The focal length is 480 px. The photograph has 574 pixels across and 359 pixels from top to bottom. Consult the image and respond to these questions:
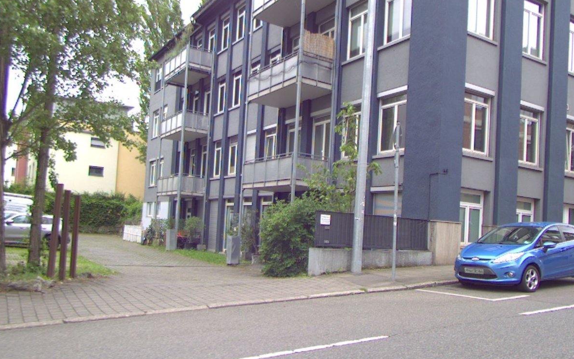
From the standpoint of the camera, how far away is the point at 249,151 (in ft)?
83.0

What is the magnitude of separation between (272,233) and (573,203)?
12.8 metres

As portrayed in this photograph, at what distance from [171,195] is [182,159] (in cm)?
295

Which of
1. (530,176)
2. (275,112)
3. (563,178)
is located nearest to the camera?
(530,176)

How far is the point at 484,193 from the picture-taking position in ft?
54.5

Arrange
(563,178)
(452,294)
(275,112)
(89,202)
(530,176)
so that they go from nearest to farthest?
(452,294) → (530,176) → (563,178) → (275,112) → (89,202)

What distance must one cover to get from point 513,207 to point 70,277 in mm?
15019

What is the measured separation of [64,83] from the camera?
9861mm

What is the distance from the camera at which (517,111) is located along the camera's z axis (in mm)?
17896

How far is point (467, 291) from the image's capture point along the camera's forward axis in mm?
9834

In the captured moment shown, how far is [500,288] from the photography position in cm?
1023

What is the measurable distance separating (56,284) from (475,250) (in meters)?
8.93

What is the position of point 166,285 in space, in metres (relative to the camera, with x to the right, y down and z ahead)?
(-2.57, 2.16, 9.94)

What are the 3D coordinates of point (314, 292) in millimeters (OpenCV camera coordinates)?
(539, 2201, 9601)

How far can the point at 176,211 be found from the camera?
91.6 feet

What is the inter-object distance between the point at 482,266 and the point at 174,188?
829 inches

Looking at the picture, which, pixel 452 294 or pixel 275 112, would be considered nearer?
pixel 452 294

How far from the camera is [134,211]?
4085 centimetres

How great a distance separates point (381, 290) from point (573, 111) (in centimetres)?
1433

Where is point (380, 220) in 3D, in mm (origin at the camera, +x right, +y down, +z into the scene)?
(2674, 1155, 13887)

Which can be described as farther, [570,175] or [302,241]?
[570,175]

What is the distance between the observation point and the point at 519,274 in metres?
10.4

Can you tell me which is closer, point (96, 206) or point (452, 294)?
point (452, 294)
